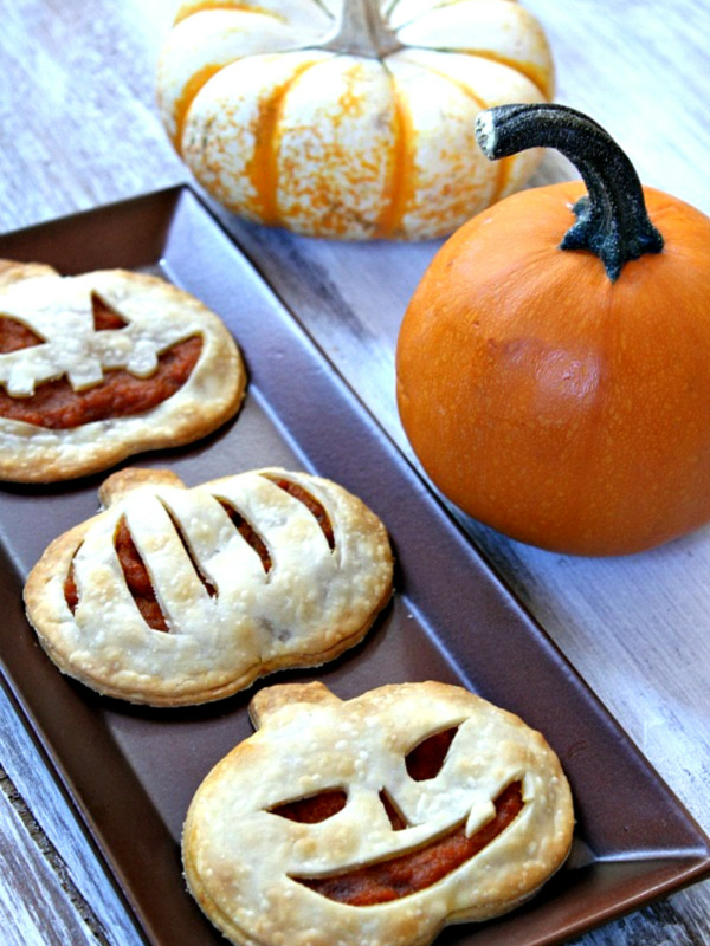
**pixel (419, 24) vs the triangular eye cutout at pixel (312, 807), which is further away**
Probably pixel (419, 24).

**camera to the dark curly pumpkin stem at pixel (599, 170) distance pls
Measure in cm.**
Depth: 47.6 centimetres.

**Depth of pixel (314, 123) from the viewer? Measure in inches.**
23.5 inches, roughly.

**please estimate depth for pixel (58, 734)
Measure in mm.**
Its depth is about 478 millimetres.

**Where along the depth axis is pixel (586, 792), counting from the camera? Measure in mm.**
Depth: 472 millimetres.

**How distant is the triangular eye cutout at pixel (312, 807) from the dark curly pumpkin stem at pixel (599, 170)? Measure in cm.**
Looks like 17.8 centimetres.

